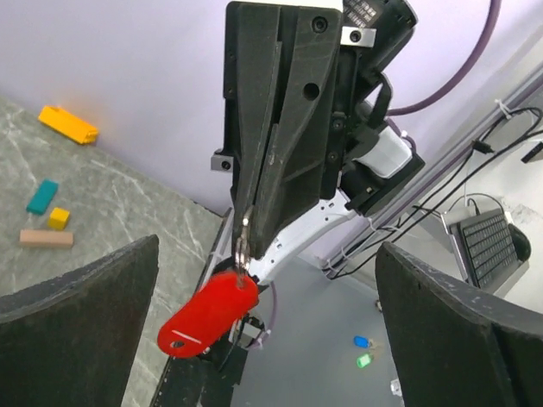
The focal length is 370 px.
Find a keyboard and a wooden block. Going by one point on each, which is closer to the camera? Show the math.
Keyboard: at (482, 232), depth ≈ 72.5 cm
Wooden block: at (34, 238), depth ≈ 59.3 cm
Depths: 59.3 < 72.5
Closer: wooden block
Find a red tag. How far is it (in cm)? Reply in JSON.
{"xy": [222, 303], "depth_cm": 14.2}
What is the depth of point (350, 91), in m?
0.21
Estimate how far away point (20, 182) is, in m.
0.66
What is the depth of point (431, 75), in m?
0.73
